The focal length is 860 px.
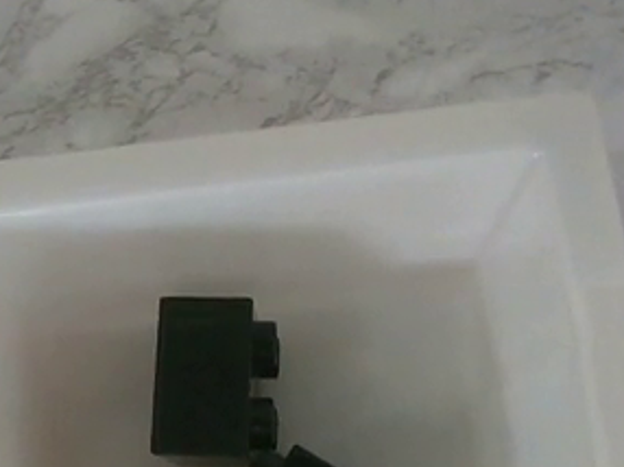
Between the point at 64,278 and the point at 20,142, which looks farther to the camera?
the point at 20,142

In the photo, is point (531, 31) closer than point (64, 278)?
No

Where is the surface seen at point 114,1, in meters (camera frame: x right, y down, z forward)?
(-0.055, -0.064, 0.239)

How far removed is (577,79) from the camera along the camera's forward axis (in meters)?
0.227

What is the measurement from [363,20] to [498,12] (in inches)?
1.39

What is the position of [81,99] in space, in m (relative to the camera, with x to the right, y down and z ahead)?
(-0.062, -0.036, 0.230)

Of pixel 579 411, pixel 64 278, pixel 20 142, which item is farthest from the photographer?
pixel 20 142

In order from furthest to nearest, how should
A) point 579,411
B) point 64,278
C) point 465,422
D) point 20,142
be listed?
1. point 20,142
2. point 465,422
3. point 64,278
4. point 579,411

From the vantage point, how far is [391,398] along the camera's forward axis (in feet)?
0.650

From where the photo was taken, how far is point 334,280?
184 mm

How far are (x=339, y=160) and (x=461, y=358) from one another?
8.4 centimetres

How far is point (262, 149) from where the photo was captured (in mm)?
134

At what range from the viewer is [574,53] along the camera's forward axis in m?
0.229

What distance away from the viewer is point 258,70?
0.231 metres

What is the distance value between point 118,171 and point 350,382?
3.49 inches

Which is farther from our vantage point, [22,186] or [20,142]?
[20,142]

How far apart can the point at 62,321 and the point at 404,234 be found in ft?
0.275

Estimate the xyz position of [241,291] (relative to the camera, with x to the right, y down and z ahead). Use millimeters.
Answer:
(-16, 13, 187)

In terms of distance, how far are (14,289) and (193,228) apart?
1.70 inches

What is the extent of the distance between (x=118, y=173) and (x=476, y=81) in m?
0.122

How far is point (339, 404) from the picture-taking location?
7.79 inches

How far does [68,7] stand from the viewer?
0.239m

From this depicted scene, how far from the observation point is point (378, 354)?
20.1 centimetres
